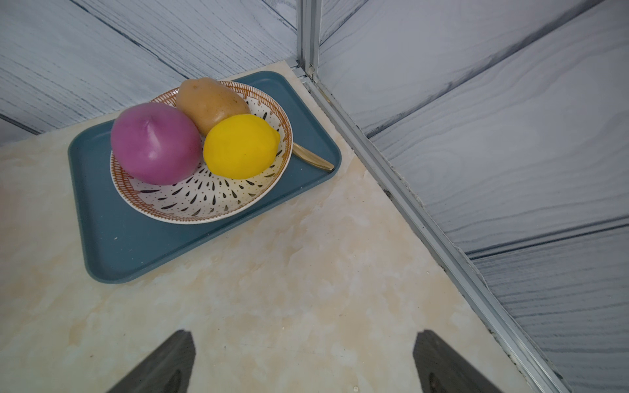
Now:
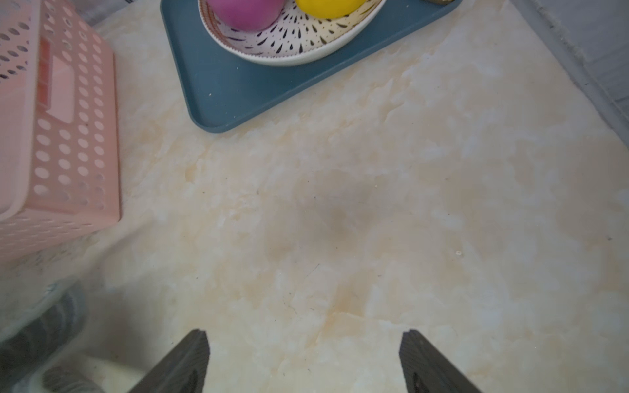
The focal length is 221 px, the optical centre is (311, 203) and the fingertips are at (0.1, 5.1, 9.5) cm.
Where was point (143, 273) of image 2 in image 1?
out of view
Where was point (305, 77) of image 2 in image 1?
[219, 225]
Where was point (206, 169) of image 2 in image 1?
[99, 325]
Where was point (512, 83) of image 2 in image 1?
[377, 231]
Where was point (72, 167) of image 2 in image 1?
out of view
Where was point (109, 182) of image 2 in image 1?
out of view
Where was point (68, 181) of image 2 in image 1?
out of view
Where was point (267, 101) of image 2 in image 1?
[181, 246]
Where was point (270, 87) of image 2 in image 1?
[184, 231]
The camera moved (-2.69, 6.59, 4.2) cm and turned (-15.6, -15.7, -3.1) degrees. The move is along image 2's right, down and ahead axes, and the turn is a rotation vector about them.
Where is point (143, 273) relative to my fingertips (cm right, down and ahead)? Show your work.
In image 1: out of view, so can't triangulate
Depth by eye ≈ 22.3 cm
Right of the camera ≈ -17.1 cm
Down from the camera ≈ 6.6 cm
Offset = (right, down, depth) − fingertips = (-17.1, 6.6, 22.3) − (0.1, 5.1, 9.5) = (-17.2, 1.5, 12.8) cm
If I closed now, would that point be between the fingertips? no
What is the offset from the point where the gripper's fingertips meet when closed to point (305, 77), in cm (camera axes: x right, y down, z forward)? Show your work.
In image 1: (219, 225)
Lens distortion: small, but non-square pixels can throw off triangulation
Depth by eye ≈ 22.2 cm
Right of the camera ≈ -0.6 cm
Down from the camera ≈ -11.8 cm
Offset = (right, down, depth) − fingertips = (-0.6, -11.8, 22.2) − (0.1, 5.1, 9.5) = (-0.7, -16.9, 12.7) cm
If I closed now, would that point be between the fingertips? no
